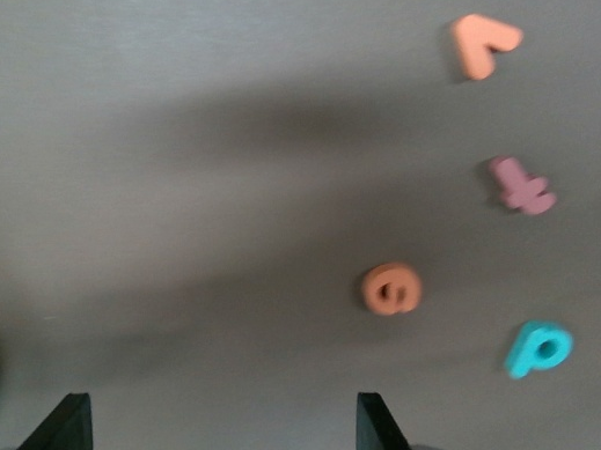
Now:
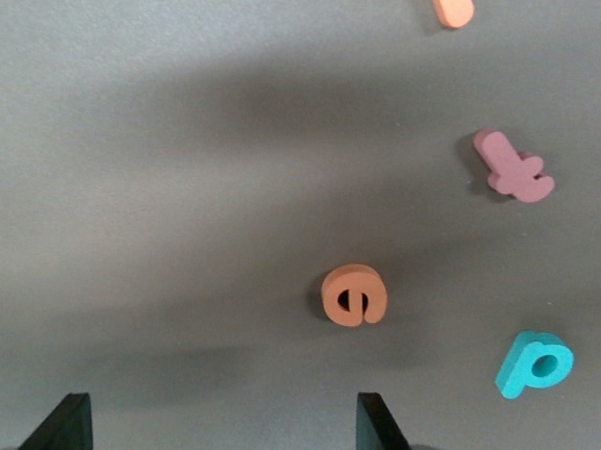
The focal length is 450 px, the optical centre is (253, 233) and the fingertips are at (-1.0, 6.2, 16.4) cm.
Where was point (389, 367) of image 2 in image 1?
[417, 350]
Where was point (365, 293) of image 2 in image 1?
[401, 287]
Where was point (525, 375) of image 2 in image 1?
[530, 358]
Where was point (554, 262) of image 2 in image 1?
[554, 262]
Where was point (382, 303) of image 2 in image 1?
[415, 295]
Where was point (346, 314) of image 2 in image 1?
[385, 304]
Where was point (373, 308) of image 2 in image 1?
[408, 299]
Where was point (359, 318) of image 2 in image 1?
[396, 308]
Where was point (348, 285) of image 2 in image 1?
[387, 280]
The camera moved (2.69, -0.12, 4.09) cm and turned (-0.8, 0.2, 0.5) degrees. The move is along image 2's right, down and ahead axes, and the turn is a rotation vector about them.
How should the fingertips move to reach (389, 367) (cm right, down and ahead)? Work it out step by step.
Same point in image 1: (417, 350)
Lens distortion: small
Corrected for the turn = (417, 350) rotated by (0.8, -0.2, -0.5) degrees = (416, 342)
Disparity in x = 416 − 389 = 27 px
Pixels from centre = 416 − 253 = 163 px
Depth = (focal length × move right − pixels from centre × move ahead) / disparity = (450 × 2.69 − 163 × 4.09) / 27 = (1210.5 − 666.67) / 27 = 543.83 / 27 = 20.1 cm
Right of the camera = (x − centre x) × depth / focal length = (389 − 253) × 20.1 / 450 = 6.1 cm
Down from the camera = (y − centre y) × depth / focal length = (367 − 233) × 20.1 / 450 = 6.0 cm
Offset = (right, down, depth) − fingertips = (6.1, 6.0, 20.1) − (-1.0, 6.2, 16.4) = (7.1, -0.2, 3.7) cm
Would the fingertips close on that exact spot? no
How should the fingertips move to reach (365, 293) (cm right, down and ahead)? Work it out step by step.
Same point in image 1: (401, 287)
Lens distortion: small
Corrected for the turn = (401, 287) rotated by (0.8, -0.2, -0.5) degrees = (399, 279)
Disparity in x = 399 − 365 = 34 px
Pixels from centre = 399 − 253 = 146 px
Depth = (focal length × move right − pixels from centre × move ahead) / disparity = (450 × 2.69 − 146 × 4.09) / 34 = (1210.5 − 597.14) / 34 = 613.36 / 34 = 18.0 cm
Right of the camera = (x − centre x) × depth / focal length = (365 − 253) × 18.0 / 450 = 4.5 cm
Down from the camera = (y − centre y) × depth / focal length = (293 − 233) × 18.0 / 450 = 2.4 cm
Offset = (right, down, depth) − fingertips = (4.5, 2.4, 18.0) − (-1.0, 6.2, 16.4) = (5.5, -3.8, 1.6) cm
Would the fingertips close on that exact spot? no
